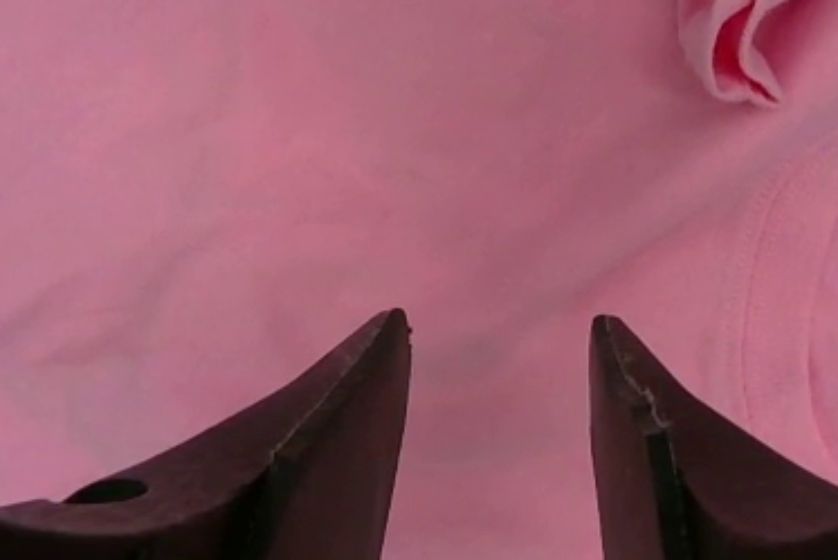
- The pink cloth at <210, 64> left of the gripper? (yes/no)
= Yes.
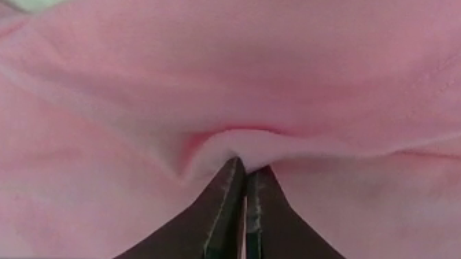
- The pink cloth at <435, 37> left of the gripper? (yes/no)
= No.
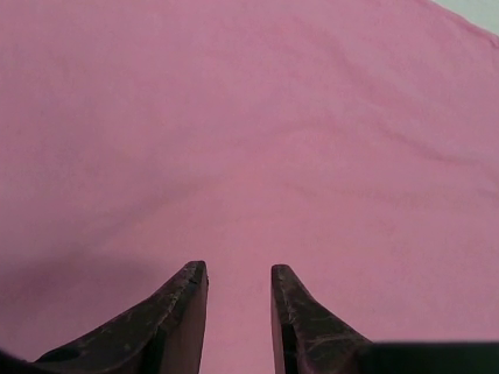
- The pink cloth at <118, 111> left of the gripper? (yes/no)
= Yes.
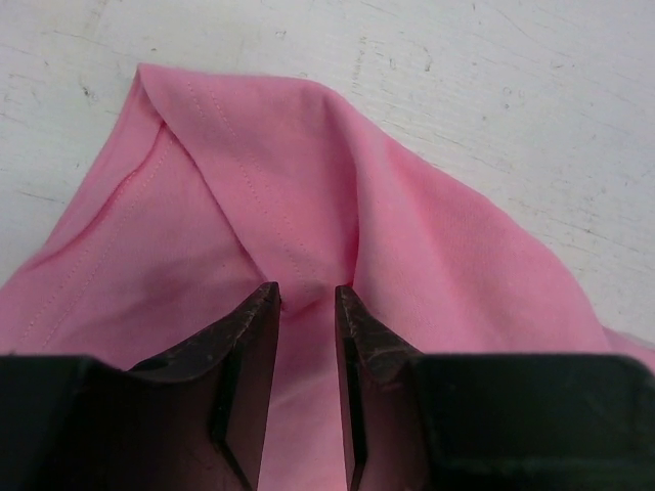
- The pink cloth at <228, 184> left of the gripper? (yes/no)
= Yes.
